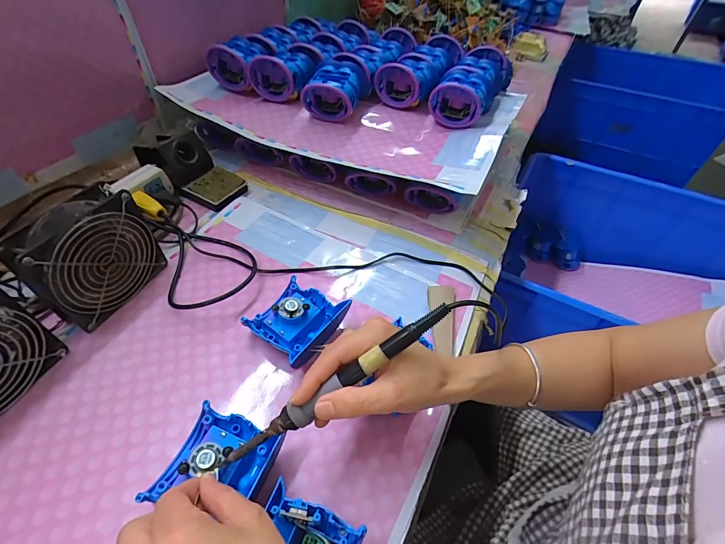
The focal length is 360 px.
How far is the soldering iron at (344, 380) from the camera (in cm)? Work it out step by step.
Edge pixels: (216, 468), (452, 309)
Actual span across the line of sight ≈ 20.8 cm
Apparent span = √((452 − 216)² + (468 − 309)²) = 285 px
Depth = focal length × actual span / apparent span = 360 × 20.8 / 285 = 26.3 cm
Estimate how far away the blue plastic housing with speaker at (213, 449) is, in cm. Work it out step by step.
Edge pixels: (203, 402), (156, 501)
Actual span across the line of sight ≈ 9.0 cm
Apparent span = √((203 − 156)² + (501 − 402)²) = 110 px
Depth = focal length × actual span / apparent span = 360 × 9.0 / 110 = 29.5 cm
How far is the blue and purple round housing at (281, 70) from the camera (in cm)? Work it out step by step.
Edge pixels: (296, 44), (260, 96)
Actual span across the line of sight ≈ 10.7 cm
Apparent span = √((296 − 260)² + (96 − 44)²) = 63 px
Depth = focal length × actual span / apparent span = 360 × 10.7 / 63 = 61.1 cm
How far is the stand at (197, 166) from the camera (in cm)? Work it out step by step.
Edge pixels: (155, 136), (227, 204)
Actual span across the line of sight ≈ 15.5 cm
Apparent span = √((227 − 155)² + (204 − 136)²) = 99 px
Depth = focal length × actual span / apparent span = 360 × 15.5 / 99 = 56.4 cm
